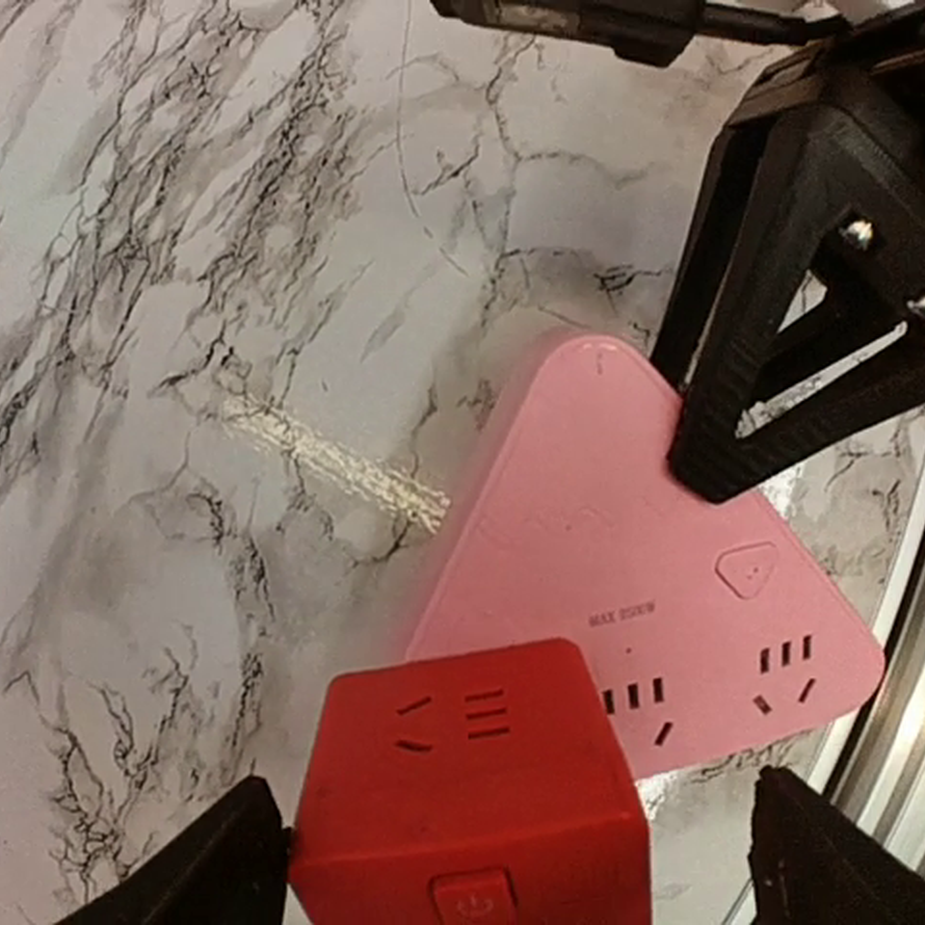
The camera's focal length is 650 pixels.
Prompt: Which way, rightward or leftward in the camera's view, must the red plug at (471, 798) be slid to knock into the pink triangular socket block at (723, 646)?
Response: Rightward.

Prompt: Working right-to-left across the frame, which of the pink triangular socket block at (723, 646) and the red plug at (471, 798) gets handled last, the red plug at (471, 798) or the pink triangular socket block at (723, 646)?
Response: The red plug.

